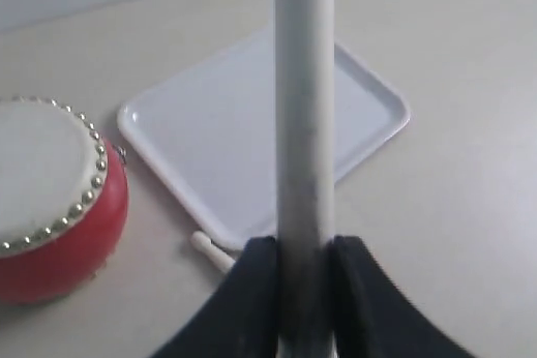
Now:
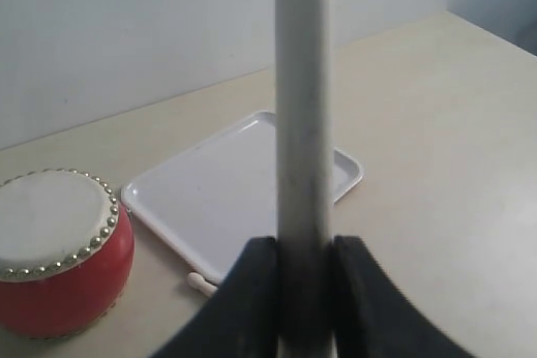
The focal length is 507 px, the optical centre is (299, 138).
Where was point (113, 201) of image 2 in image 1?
[100, 151]
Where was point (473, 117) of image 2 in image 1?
out of view
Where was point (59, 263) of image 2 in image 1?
[28, 238]
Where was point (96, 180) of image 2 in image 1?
[80, 118]
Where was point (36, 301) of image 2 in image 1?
[4, 278]
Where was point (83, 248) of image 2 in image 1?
[59, 219]
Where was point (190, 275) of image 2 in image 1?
[195, 235]
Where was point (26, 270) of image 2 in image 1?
out of view
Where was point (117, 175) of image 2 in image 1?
[113, 89]
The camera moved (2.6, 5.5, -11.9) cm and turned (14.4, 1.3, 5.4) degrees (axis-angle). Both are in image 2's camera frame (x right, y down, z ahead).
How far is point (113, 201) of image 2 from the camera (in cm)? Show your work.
In image 1: (100, 151)
Lens distortion: small
With the camera's turn undone = (100, 151) rotated by (-14.4, -1.3, -5.4) degrees = (86, 303)
Shift in y = 303 − 201 = 102 px
Pixels from centre = 303 − 138 = 165 px
Depth = (focal length × move down − pixels from centre × move ahead) ÷ shift = (507 × 5.5 − 165 × (-11.9)) ÷ 102 = (2788.5 − (-1963.5)) ÷ 102 = 4752 ÷ 102 = 46.6 cm
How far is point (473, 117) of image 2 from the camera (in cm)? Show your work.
In image 1: out of view, so can't triangulate
Depth by eye ≈ 79.3 cm
